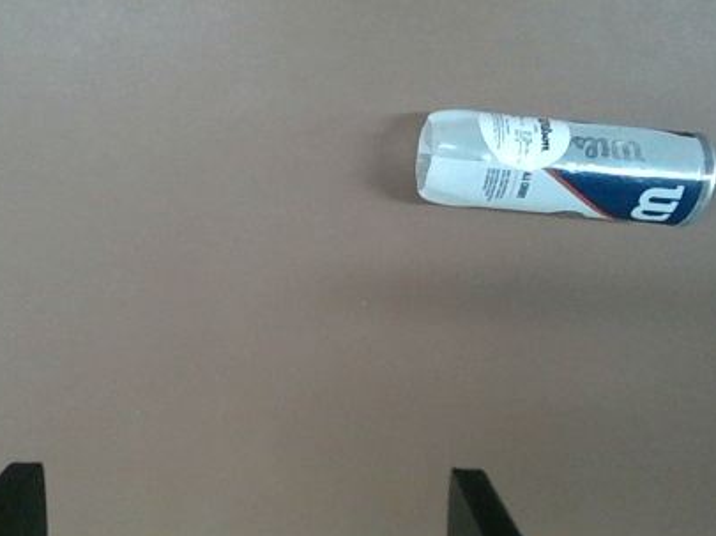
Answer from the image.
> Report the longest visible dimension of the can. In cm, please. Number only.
22.3
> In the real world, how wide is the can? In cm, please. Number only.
7.0
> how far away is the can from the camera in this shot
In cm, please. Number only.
51.0
